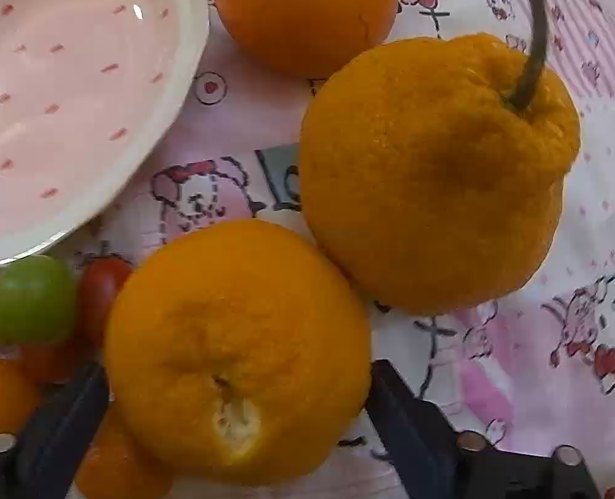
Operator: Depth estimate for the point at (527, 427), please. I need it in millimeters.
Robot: around 134 millimeters
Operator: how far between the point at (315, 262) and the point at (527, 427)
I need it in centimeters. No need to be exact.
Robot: around 13 centimeters
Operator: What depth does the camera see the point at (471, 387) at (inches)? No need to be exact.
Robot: around 5 inches
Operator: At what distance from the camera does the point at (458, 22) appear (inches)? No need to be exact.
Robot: around 6 inches
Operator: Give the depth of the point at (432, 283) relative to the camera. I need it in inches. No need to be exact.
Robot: around 4 inches
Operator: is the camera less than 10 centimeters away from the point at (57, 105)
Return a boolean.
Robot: false
